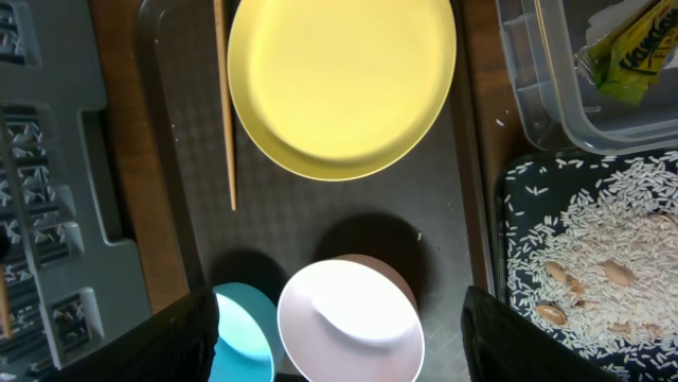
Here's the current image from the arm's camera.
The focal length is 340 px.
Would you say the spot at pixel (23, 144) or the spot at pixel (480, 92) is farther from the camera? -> The spot at pixel (23, 144).
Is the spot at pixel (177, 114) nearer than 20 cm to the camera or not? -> No.
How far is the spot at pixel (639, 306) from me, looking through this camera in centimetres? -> 22.8 cm.
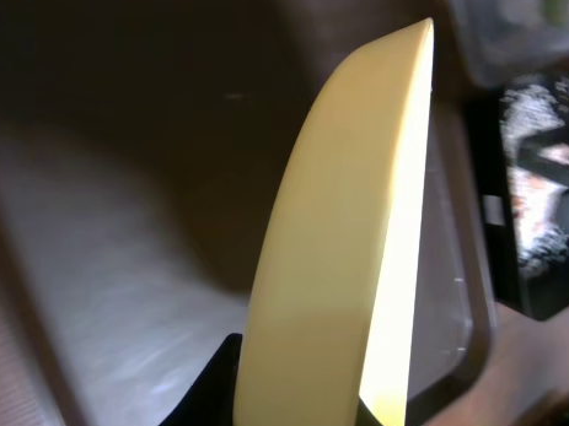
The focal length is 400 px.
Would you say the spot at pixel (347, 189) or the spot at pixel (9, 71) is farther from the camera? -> The spot at pixel (9, 71).
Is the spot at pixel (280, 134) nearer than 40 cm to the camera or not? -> Yes.
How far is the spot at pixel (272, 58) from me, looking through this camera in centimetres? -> 23.3 cm.
